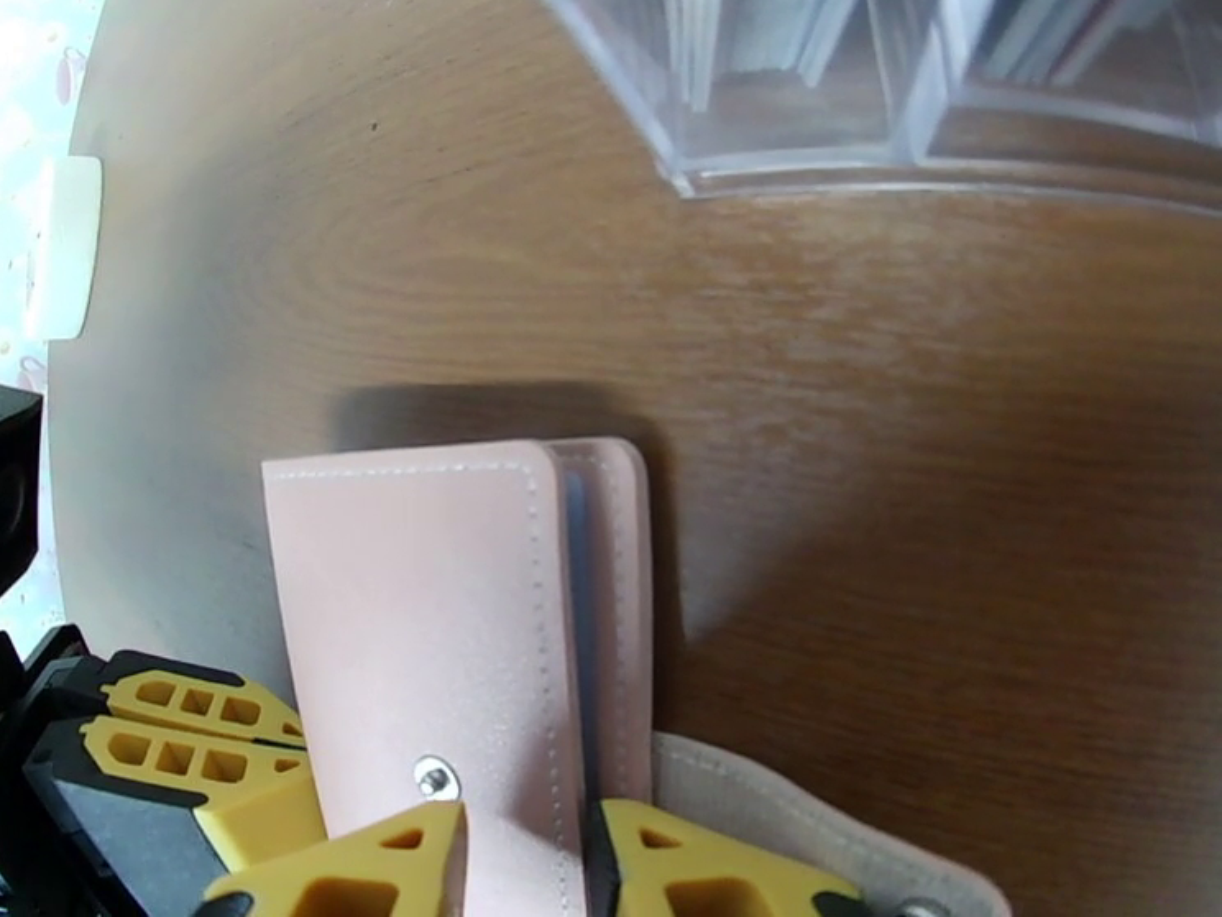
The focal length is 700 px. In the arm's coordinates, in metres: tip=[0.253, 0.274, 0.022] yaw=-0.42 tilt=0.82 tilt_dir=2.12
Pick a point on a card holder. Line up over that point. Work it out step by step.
Card holder: at (434, 625)
Spot straight below the gripper: (572, 806)
Gap right in the picture ≈ -0.018 m
Gap up in the picture ≈ 0.026 m
Picture right, in the arm's axes = (cos(yaw), sin(yaw)) = (cos(-0.42), sin(-0.42)) = (0.913, -0.408)
Picture up, in the arm's axes = (-sin(yaw), cos(yaw)) = (0.408, 0.913)
Move = gap right * picture right + gap up * picture up = -0.018 * (0.913, -0.408) + 0.026 * (0.408, 0.913) = (-0.006, 0.031) m
New position = tip + move = (0.253, 0.274) + (-0.006, 0.031) = (0.247, 0.305) m
Distance to move = sqrt((-0.006)^2 + 0.031^2) = 0.032 m
Lined up before the move (within 0.02 m)? 0.032 >= 0.02, so no
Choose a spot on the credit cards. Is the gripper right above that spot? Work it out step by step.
Credit cards: at (828, 17)
Spot straight below the gripper: (572, 806)
Gap right in the picture ≈ 0.037 m
Gap up in the picture ≈ 0.104 m
Picture right, in the arm's axes = (cos(yaw), sin(yaw)) = (cos(-0.42), sin(-0.42)) = (0.913, -0.408)
Picture up, in the arm's axes = (-sin(yaw), cos(yaw)) = (0.408, 0.913)
Move = gap right * picture right + gap up * picture up = 0.037 * (0.913, -0.408) + 0.104 * (0.408, 0.913) = (0.076, 0.080) m
New position = tip + move = (0.253, 0.274) + (0.076, 0.080) = (0.329, 0.354) m
Distance to move = sqrt(0.076^2 + 0.080^2) = 0.110 m
Lined up (within 0.02 m)? 0.110 >= 0.02, so no
